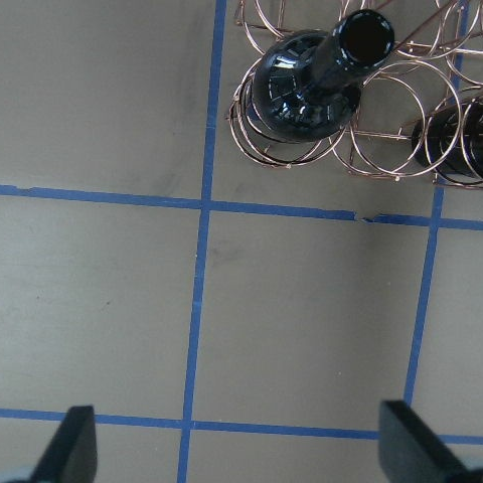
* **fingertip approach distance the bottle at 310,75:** 113 millimeters.
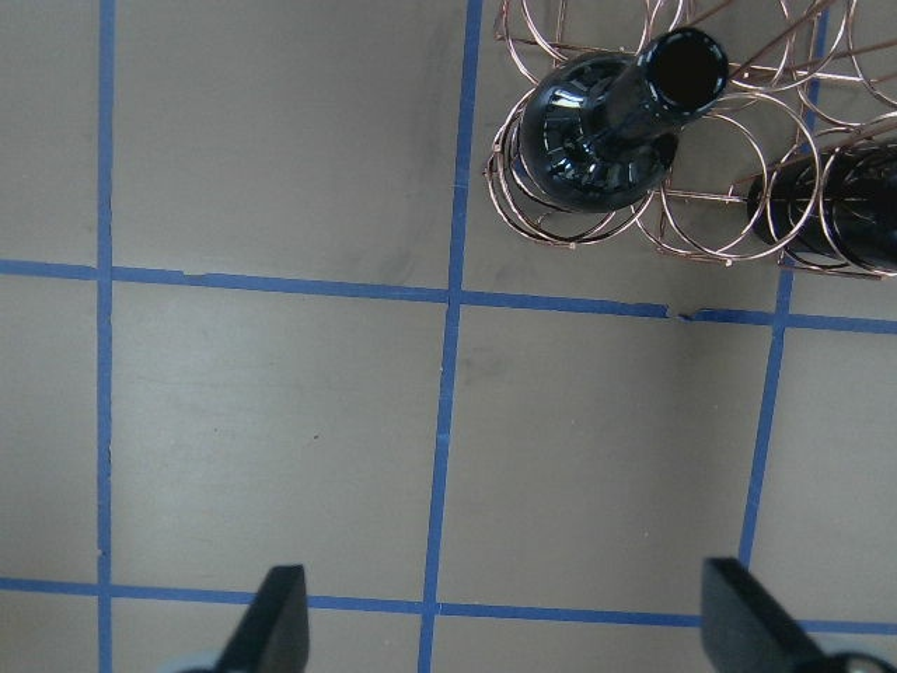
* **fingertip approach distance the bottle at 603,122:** 103 millimeters.
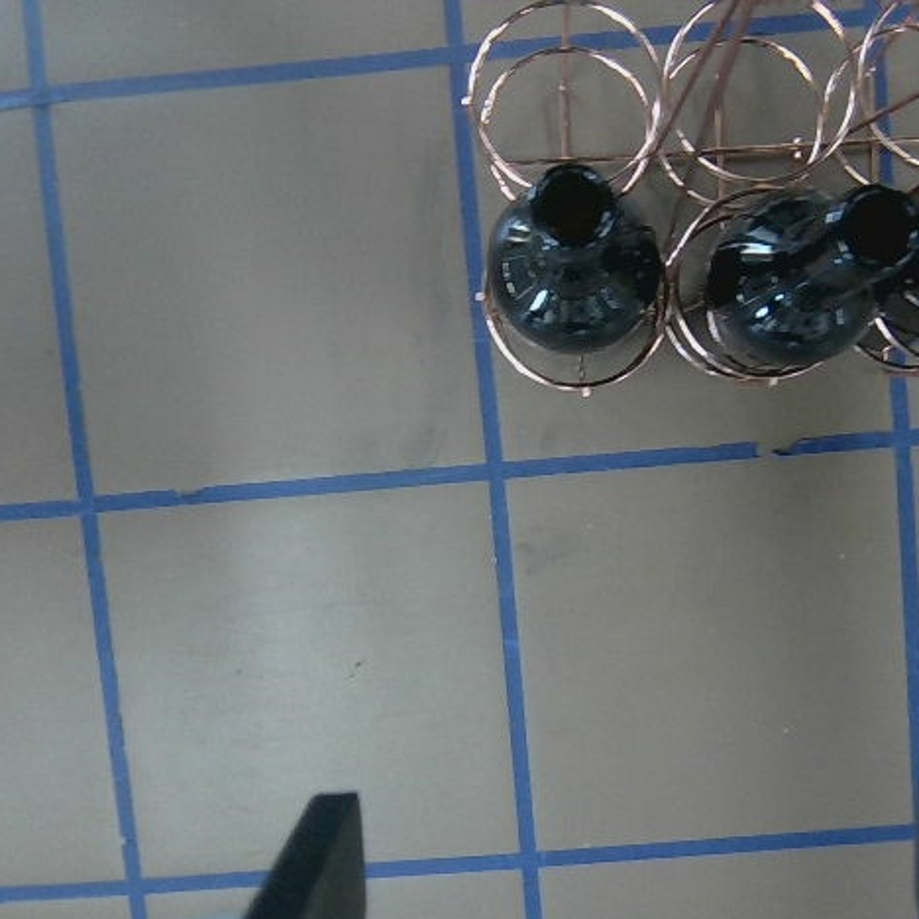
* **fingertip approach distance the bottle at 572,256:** 128 millimeters.
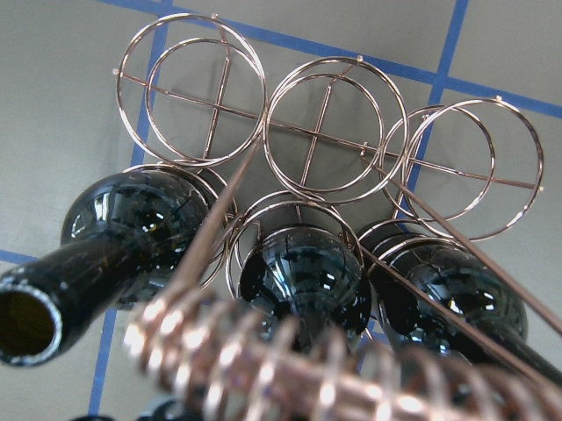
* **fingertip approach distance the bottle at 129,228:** 17 millimeters.
